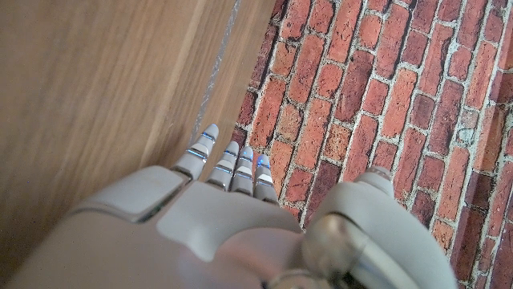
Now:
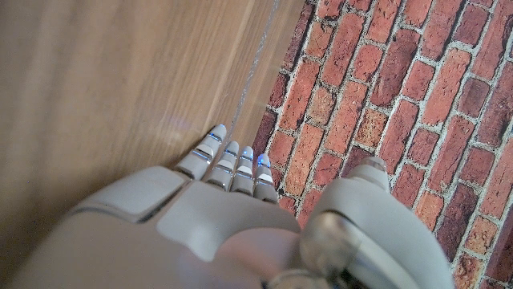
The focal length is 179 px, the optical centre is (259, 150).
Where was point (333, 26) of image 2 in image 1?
[296, 47]
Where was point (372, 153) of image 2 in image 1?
[339, 167]
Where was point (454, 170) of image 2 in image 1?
[413, 178]
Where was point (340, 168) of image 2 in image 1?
[311, 184]
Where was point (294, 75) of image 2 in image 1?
[262, 92]
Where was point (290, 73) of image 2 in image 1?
[258, 91]
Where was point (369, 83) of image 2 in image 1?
[333, 100]
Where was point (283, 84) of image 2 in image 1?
[251, 102]
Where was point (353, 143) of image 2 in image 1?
[322, 157]
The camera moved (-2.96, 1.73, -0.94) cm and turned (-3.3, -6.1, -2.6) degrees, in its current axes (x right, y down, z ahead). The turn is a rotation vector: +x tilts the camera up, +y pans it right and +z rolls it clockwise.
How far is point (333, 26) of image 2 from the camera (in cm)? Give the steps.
In image 1: (296, 47)
Lens distortion: small, but non-square pixels can throw off triangulation
Depth ≈ 47.4 cm
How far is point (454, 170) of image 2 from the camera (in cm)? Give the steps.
In image 1: (413, 178)
Lens distortion: small
Without the rotation = (413, 178) rotated by (3.3, 6.1, 2.6) degrees = (447, 178)
Disparity in y = 178 - 170 = 8 px, too small to triangulate
Depth ≈ 44.8 cm
